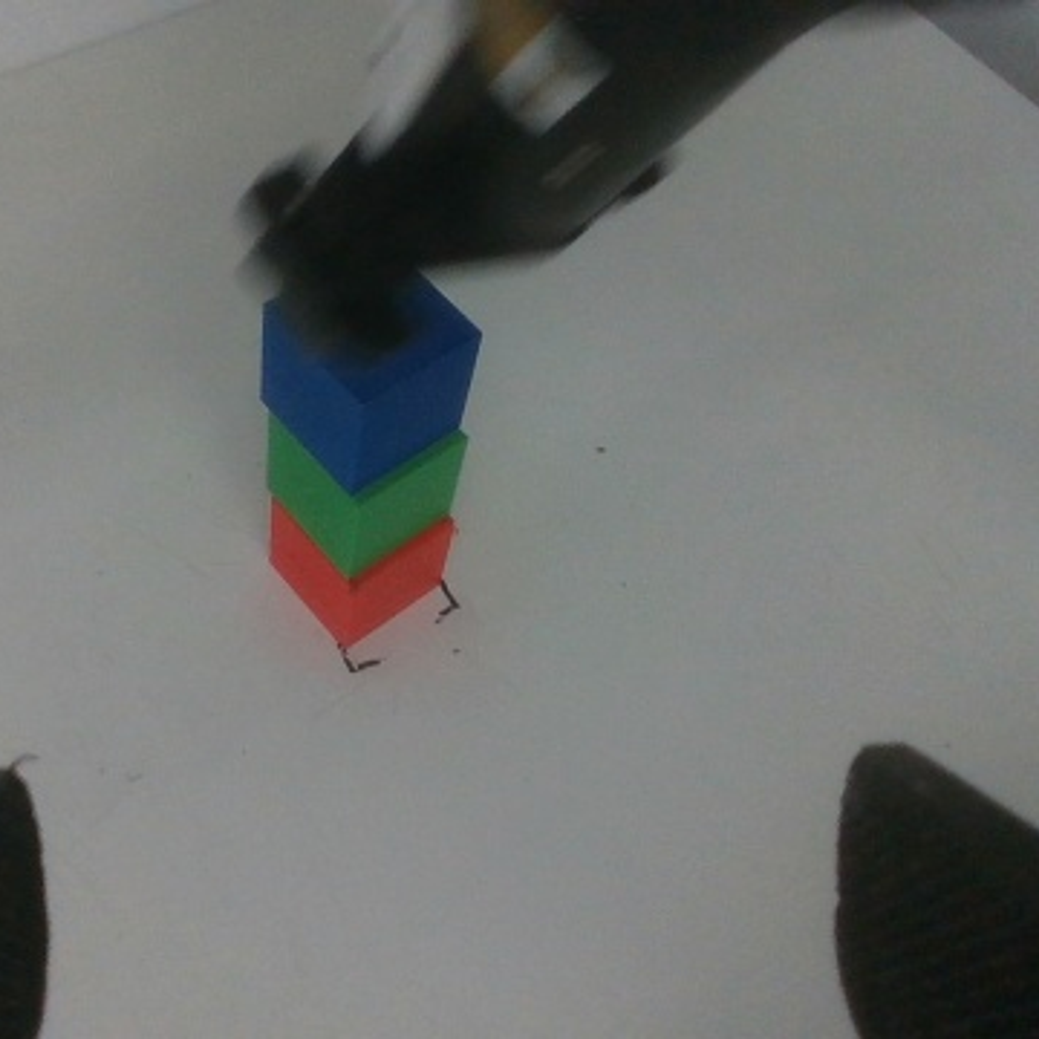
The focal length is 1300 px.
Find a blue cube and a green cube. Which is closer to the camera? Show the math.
Blue cube: at (367, 408), depth ≈ 38.1 cm
Green cube: at (359, 523), depth ≈ 43.5 cm
Depths: 38.1 < 43.5
Closer: blue cube
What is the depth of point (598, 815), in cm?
48.5
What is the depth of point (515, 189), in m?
0.288
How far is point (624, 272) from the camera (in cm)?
62.6
